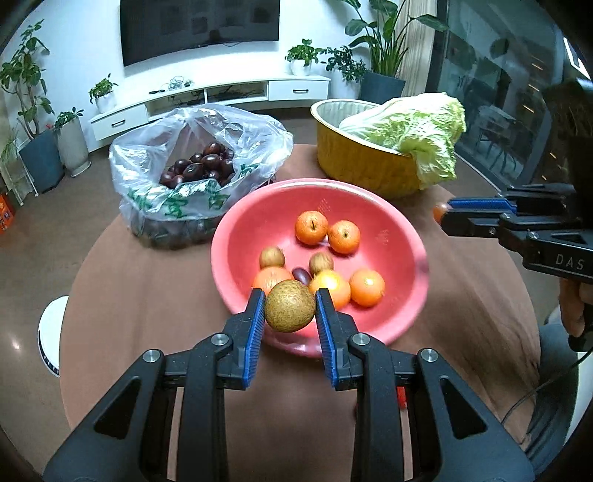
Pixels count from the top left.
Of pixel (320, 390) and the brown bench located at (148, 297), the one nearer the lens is pixel (320, 390).
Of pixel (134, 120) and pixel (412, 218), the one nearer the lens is pixel (412, 218).
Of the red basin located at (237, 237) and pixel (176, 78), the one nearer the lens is the red basin located at (237, 237).
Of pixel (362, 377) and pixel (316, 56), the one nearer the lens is pixel (362, 377).
